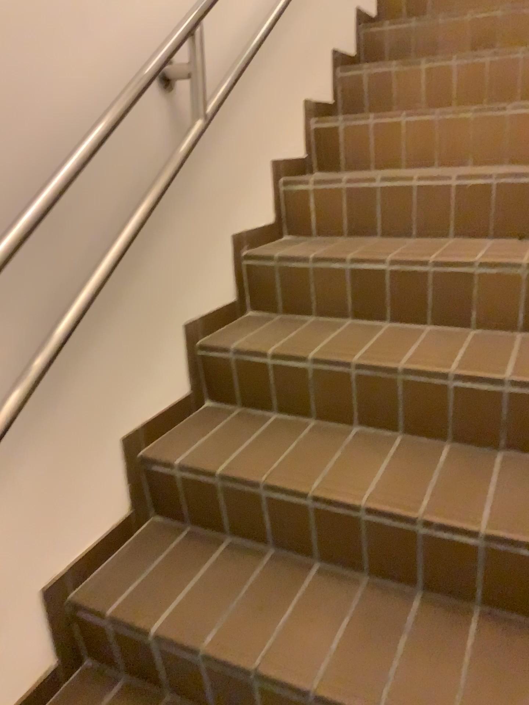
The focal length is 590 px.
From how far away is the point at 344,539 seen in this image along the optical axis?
1.17 m

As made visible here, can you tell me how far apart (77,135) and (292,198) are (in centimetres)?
90

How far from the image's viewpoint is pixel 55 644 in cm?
118

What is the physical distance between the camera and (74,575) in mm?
1203

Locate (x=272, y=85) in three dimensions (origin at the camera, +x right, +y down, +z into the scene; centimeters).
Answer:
(3, -80, 181)

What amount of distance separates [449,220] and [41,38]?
1133mm

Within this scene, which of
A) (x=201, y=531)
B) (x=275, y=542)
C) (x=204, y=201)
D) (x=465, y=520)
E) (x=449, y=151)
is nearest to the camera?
(x=465, y=520)

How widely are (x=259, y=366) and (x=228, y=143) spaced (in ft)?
2.05

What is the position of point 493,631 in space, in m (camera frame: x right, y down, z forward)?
(0.40, 0.50, 1.04)

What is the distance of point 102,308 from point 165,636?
64 centimetres

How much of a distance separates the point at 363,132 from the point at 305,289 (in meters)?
0.76

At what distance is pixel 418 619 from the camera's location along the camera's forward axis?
3.51 ft

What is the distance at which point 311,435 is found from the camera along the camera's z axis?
1.39 meters

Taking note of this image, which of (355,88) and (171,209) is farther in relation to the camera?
(355,88)

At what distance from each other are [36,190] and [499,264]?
3.36 ft

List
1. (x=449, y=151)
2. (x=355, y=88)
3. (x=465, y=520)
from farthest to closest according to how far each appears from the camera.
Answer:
(x=355, y=88)
(x=449, y=151)
(x=465, y=520)

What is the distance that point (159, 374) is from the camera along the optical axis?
55.9 inches

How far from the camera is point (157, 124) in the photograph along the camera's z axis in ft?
4.30

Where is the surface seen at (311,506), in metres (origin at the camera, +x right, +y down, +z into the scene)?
(0.10, 0.32, 1.17)

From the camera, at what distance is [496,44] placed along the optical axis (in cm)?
214

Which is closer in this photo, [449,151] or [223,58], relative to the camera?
[223,58]

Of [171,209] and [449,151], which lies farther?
[449,151]

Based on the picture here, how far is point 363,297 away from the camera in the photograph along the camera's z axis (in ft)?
5.22
